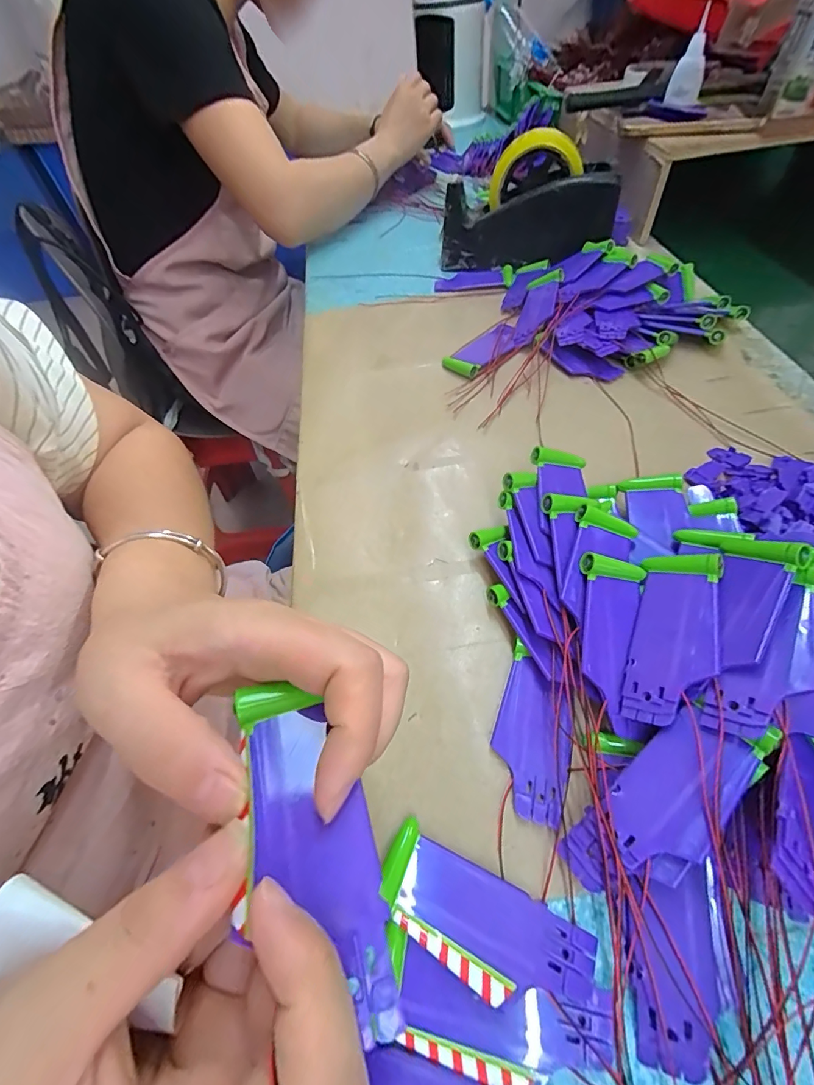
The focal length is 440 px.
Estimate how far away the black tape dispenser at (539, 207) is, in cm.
49.0
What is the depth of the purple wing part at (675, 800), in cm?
18.8
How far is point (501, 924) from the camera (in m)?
0.179
